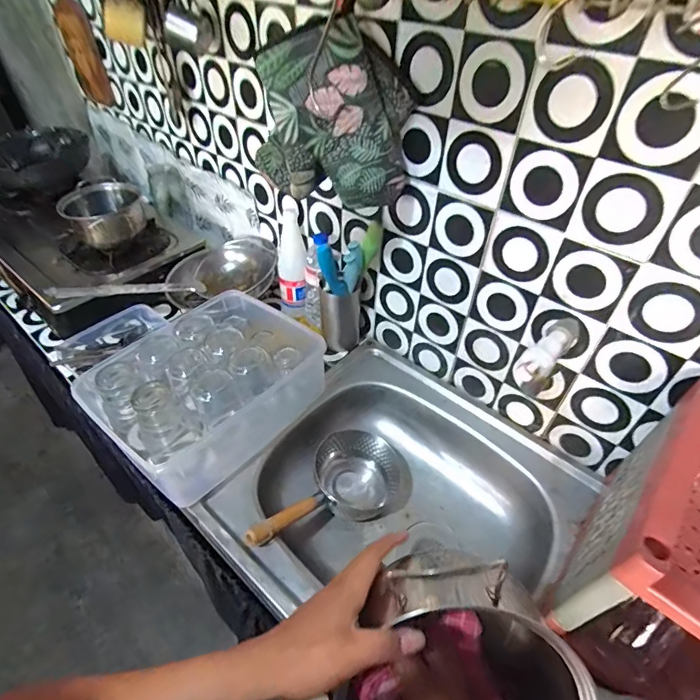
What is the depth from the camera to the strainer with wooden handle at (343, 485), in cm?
76.0
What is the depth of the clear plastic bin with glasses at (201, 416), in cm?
80.1
